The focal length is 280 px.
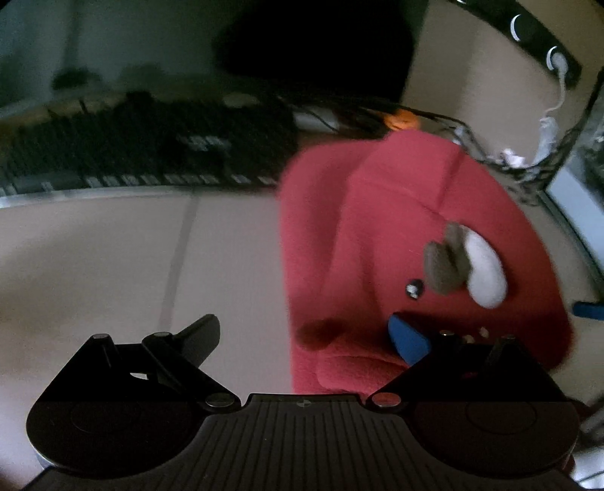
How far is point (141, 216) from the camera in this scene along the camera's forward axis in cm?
23.2

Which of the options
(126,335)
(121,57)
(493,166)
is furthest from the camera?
(493,166)

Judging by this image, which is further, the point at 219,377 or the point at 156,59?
the point at 156,59

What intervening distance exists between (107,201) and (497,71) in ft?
2.148

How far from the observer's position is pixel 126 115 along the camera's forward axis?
258 millimetres

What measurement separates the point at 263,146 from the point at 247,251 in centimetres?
12.4

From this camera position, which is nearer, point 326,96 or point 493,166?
point 326,96

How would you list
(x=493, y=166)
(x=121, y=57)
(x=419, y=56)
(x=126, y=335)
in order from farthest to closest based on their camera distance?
(x=493, y=166) → (x=419, y=56) → (x=121, y=57) → (x=126, y=335)

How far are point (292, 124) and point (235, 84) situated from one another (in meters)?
0.084

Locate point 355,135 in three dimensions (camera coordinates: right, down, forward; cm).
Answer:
(8.1, -18.7, 43.0)

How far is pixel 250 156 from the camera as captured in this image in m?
0.277

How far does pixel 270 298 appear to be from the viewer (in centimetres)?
20.7

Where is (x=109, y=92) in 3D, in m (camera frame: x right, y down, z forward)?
(-0.230, -0.183, 0.228)

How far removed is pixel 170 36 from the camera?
20.8cm

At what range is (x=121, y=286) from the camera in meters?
0.182

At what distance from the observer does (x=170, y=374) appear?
0.230ft

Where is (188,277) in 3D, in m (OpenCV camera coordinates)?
(-0.092, 0.022, 0.203)

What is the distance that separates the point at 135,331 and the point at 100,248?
0.299 ft

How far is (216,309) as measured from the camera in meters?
0.192

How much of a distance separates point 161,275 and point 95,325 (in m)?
0.068

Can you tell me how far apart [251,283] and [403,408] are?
170 mm

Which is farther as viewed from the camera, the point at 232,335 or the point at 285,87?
the point at 285,87

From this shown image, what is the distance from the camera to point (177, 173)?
25.1cm
